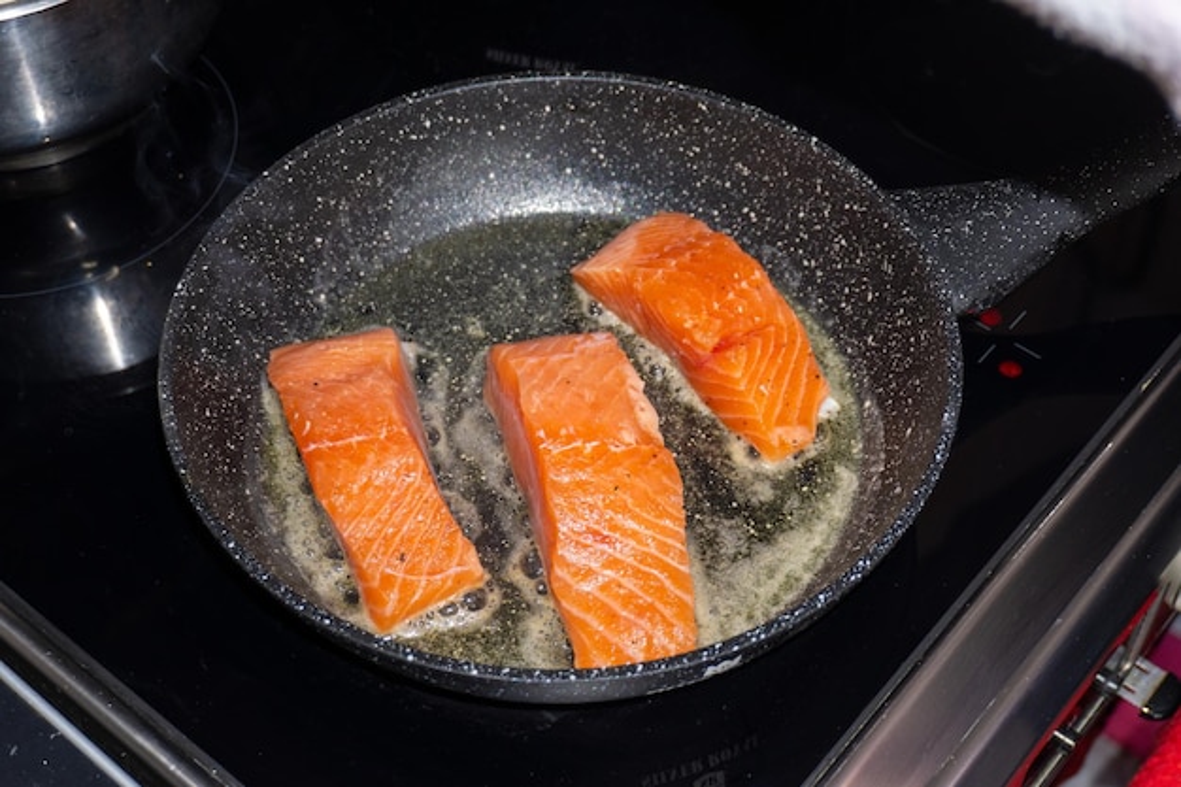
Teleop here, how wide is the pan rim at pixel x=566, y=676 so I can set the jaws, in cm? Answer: It measures about 24.6 cm.
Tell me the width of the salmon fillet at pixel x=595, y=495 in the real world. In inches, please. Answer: Best guess: 2.1 in.
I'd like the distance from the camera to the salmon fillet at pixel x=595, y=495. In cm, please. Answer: 74.9 cm from the camera.
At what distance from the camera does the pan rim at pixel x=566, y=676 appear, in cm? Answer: About 67.4 cm.
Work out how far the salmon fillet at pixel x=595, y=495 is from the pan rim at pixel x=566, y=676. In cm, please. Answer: It comes to 9.3 cm.
